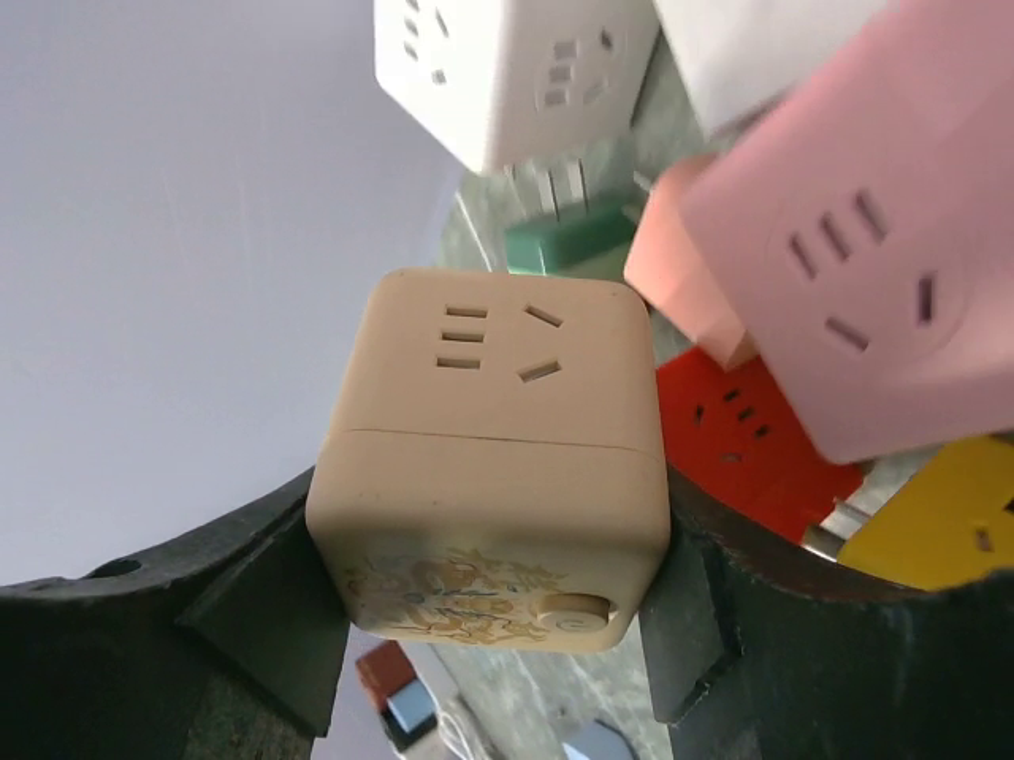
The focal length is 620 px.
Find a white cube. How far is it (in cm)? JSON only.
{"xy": [507, 72], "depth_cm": 14.9}
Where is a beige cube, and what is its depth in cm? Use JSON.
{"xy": [484, 459], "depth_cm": 10.0}
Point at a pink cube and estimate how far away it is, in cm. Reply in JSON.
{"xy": [856, 301], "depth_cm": 9.6}
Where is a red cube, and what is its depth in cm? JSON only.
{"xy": [737, 428], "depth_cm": 16.8}
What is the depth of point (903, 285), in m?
0.09
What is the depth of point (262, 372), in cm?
36.2
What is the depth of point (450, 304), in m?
0.12
